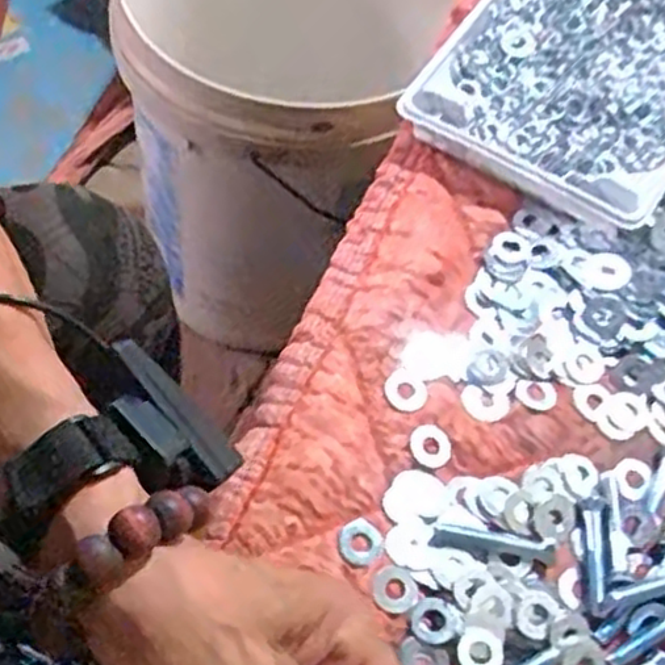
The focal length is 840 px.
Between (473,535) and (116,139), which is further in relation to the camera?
(116,139)

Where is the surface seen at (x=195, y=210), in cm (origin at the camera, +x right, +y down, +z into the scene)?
(-12.1, -10.5, 75.1)

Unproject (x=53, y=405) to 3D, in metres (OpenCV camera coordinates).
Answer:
(-0.103, 0.027, 0.302)

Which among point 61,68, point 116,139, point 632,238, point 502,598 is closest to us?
point 502,598

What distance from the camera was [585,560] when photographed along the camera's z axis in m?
0.403

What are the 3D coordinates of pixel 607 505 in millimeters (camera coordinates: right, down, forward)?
(132, 85, 422)

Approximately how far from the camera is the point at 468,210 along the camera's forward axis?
0.505 meters

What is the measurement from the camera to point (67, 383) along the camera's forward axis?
1.039 ft

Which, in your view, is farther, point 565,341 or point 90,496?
point 565,341

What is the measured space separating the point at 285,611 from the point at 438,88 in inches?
13.85

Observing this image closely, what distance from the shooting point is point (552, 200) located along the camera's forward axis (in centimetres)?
50.3

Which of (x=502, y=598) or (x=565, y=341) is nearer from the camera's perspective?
(x=502, y=598)

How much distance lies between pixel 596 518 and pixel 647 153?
0.723 feet

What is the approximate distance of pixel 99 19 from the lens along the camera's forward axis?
1147 millimetres

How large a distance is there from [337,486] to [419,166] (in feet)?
0.689

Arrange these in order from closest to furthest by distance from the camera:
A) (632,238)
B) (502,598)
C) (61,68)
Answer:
(502,598), (632,238), (61,68)

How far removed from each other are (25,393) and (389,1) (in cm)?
65.7

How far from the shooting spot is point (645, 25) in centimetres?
58.0

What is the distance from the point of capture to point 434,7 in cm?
80.5

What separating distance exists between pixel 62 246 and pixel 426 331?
0.640 ft

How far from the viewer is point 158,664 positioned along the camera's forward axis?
0.869 ft

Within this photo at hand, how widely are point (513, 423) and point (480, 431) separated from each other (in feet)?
0.062

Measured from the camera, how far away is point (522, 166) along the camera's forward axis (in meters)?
0.506
